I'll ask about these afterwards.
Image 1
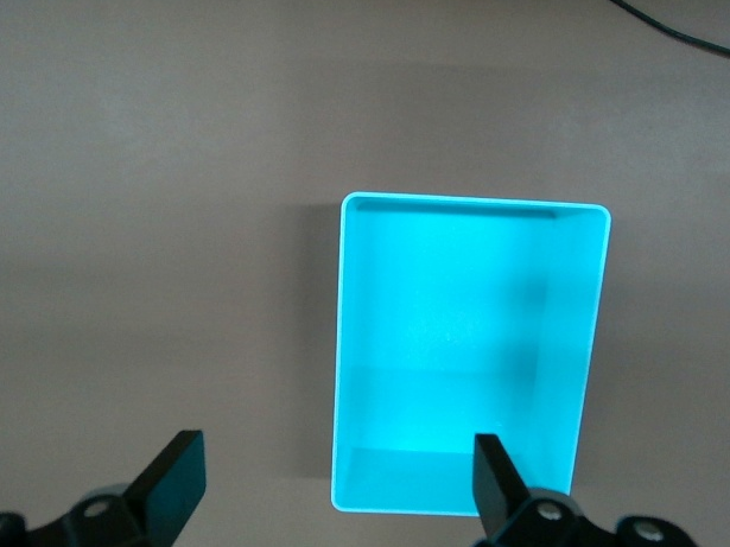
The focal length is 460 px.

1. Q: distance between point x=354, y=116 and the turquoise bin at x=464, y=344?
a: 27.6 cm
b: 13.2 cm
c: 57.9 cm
a
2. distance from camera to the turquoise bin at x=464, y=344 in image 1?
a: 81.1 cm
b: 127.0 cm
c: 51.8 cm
c
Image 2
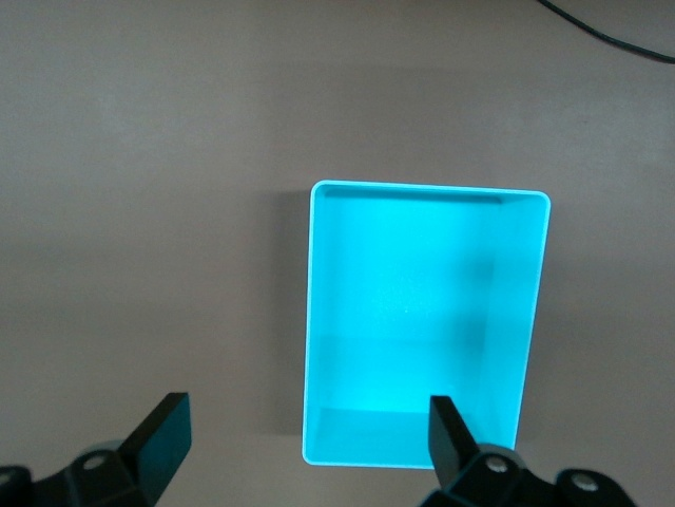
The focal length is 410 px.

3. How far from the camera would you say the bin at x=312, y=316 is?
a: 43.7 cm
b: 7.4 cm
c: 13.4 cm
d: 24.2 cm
a
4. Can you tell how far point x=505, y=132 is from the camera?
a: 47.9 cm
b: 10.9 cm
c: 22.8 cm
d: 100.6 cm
a
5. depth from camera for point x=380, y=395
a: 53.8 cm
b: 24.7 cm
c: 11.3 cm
a
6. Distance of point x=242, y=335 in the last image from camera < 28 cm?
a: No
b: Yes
a
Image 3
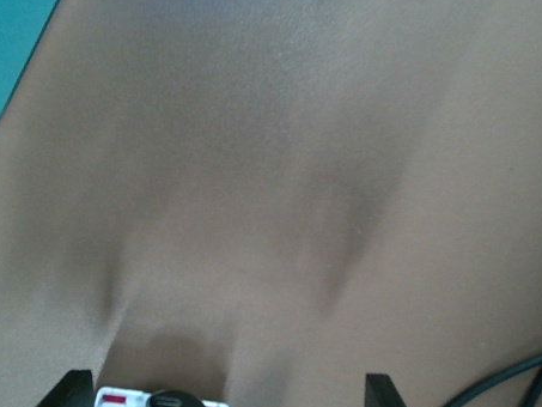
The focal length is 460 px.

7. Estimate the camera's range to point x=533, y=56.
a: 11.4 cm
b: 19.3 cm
b
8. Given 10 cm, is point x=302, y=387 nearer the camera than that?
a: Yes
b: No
b
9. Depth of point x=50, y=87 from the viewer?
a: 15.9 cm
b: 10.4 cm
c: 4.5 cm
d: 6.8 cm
a
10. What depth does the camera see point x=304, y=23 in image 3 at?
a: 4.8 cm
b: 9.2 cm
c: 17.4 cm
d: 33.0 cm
c
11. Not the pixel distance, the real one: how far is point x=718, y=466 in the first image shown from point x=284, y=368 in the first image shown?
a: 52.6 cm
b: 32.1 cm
a
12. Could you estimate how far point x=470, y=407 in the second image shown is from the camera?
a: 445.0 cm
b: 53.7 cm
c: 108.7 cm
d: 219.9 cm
b
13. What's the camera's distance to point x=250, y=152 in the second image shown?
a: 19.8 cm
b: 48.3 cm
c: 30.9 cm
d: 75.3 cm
b
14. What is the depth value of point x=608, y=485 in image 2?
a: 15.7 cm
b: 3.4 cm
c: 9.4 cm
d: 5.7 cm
c
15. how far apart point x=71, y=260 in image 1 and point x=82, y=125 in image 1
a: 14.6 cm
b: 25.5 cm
a
